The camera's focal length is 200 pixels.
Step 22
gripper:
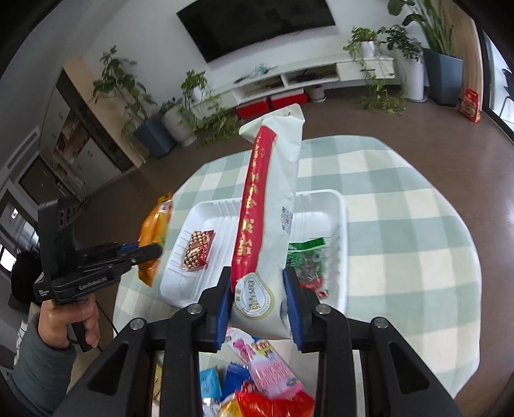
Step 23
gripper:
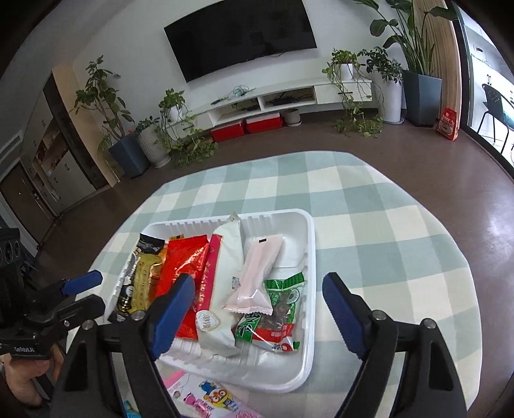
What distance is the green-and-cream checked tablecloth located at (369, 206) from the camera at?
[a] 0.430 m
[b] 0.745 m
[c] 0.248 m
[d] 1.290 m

c

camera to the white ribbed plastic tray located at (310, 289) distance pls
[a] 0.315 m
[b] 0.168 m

b

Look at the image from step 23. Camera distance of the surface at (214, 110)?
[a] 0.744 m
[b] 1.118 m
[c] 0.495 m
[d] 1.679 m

d

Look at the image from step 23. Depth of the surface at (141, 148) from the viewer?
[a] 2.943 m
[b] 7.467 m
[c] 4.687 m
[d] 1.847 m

d

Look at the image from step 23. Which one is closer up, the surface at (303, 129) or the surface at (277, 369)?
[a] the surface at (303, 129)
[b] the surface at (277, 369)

b

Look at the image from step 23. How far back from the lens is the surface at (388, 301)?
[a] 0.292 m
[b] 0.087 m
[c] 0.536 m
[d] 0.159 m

d

